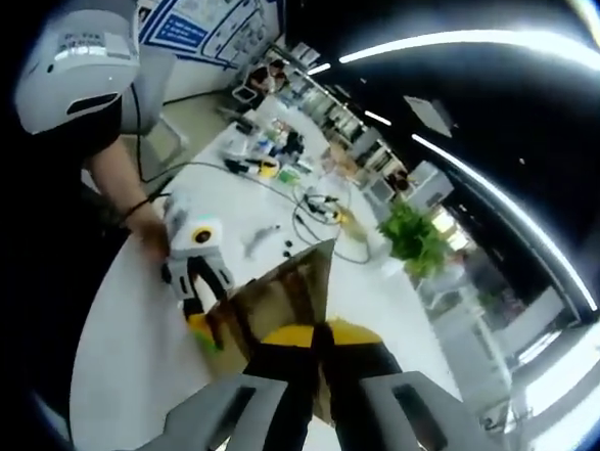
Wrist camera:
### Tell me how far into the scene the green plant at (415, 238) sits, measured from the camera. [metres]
0.758 meters

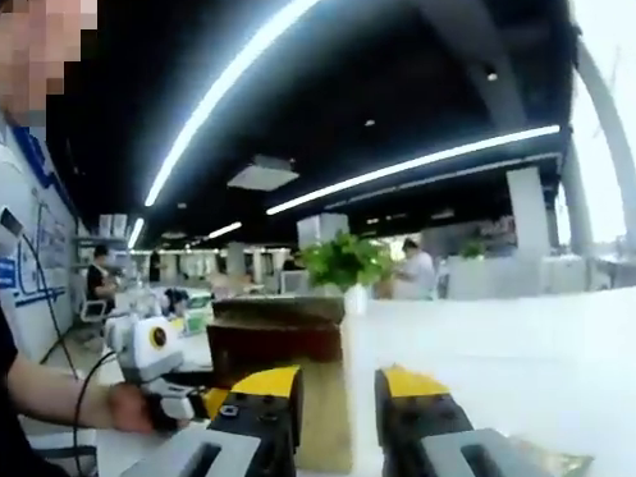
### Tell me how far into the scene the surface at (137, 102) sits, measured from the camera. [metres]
2.334 meters

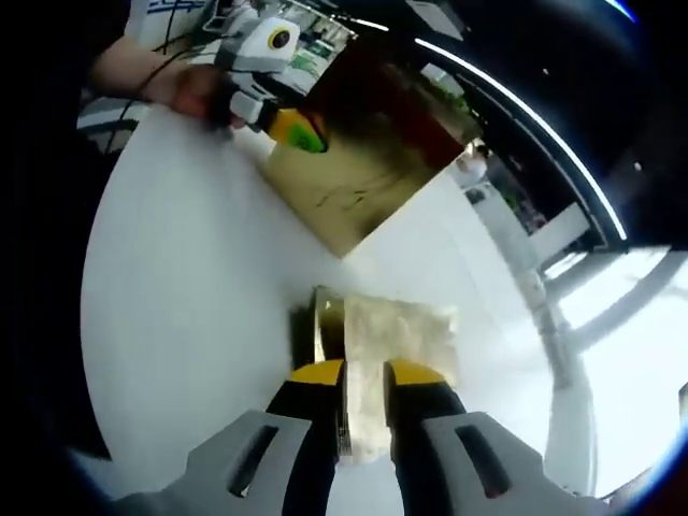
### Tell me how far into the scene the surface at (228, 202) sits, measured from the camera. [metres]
0.170 meters

